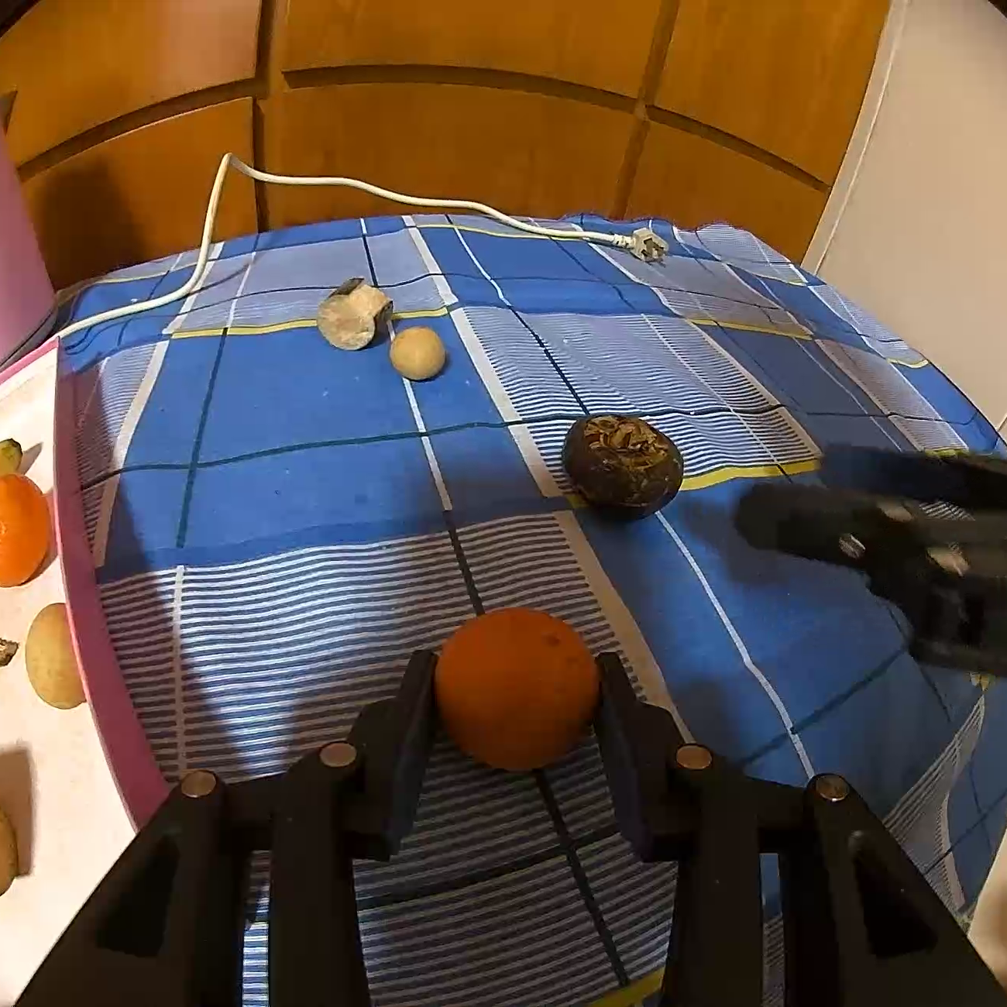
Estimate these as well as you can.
Q: The orange near (514, 676): how wide?
A: I'd put it at 36 millimetres.
Q: Measure how far the orange near (514, 676) and the blue checked cloth near (299, 515) are from each other.
A: Around 97 millimetres, point to point.
Q: Find the distance between the orange near (514, 676) and the camera.
A: The depth is 95 millimetres.
Q: How far off is the small yellow fruit near (420, 358) from whoever took this picture?
A: It's roughly 197 millimetres from the lens.
